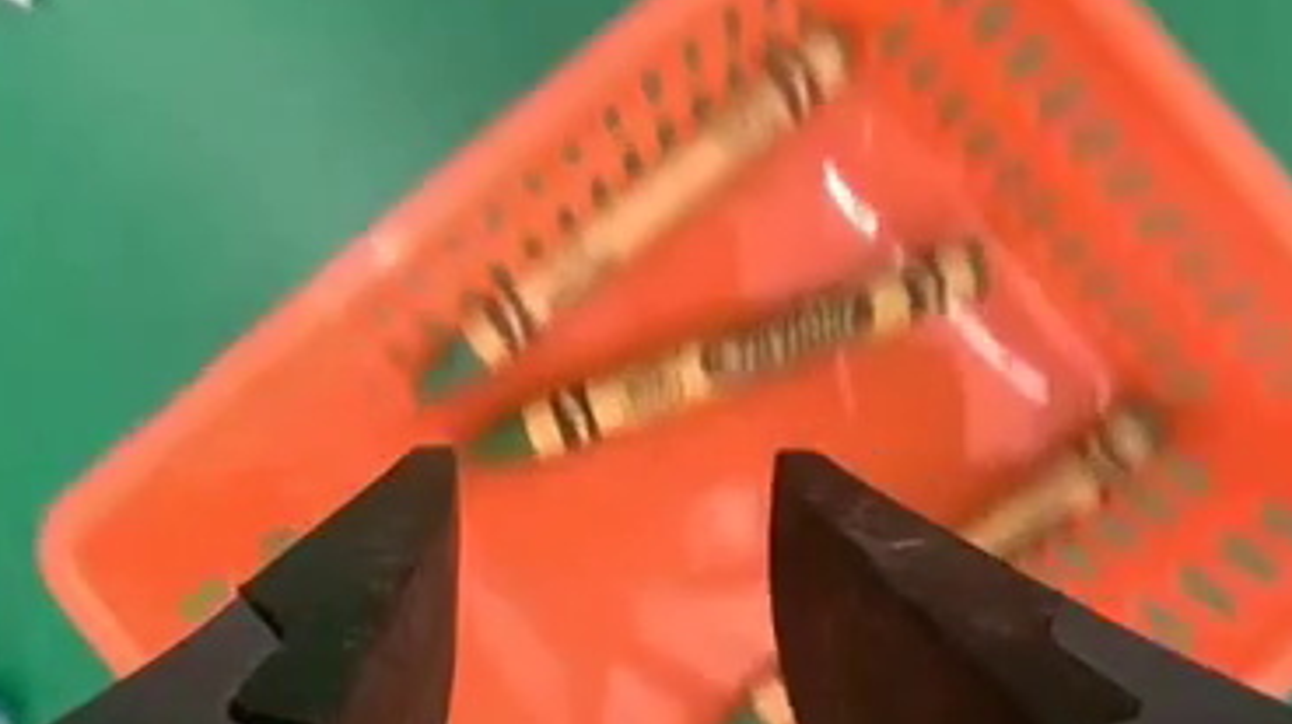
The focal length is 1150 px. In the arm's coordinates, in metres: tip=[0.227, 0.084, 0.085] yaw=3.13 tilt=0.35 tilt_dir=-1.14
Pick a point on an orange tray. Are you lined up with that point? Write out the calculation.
Orange tray: at (1237, 257)
Going straight down, the gripper lands at: (672, 413)
Error right in the image ≈ 0.072 m
Error up in the image ≈ 0.026 m
Image right, in the arm's axes = (cos(yaw), sin(yaw)) = (cos(3.13), sin(3.13)) = (-1.000, 0.012)
Image up, in the arm's axes = (-sin(yaw), cos(yaw)) = (-0.012, -1.000)
Move = error right × image right + error up × image up = 0.072 × (-1.000, 0.012) + 0.026 × (-0.012, -1.000) = (-0.072, -0.025) m
Target = tip + move = (0.227, 0.084) + (-0.072, -0.025) = (0.155, 0.059) m
Length of the move = √((-0.072)² + (-0.025)²) = 0.076 m
Lined up (within 0.02 m)? 0.076 ≥ 0.02, so no
